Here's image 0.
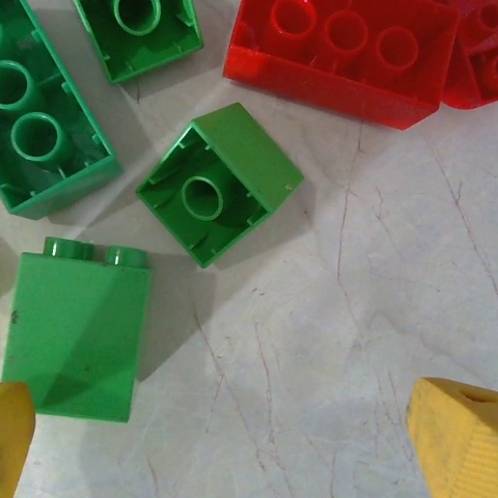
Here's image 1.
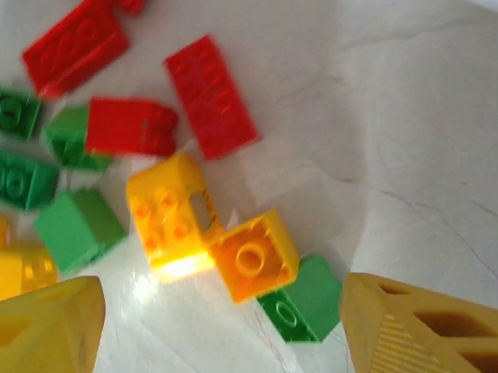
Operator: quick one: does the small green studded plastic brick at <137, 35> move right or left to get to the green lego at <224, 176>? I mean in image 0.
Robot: right
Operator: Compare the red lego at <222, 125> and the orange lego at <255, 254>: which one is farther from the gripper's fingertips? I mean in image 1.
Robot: red lego
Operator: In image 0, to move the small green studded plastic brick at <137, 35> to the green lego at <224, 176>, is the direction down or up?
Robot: down
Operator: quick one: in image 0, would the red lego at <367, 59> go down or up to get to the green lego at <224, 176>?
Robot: down
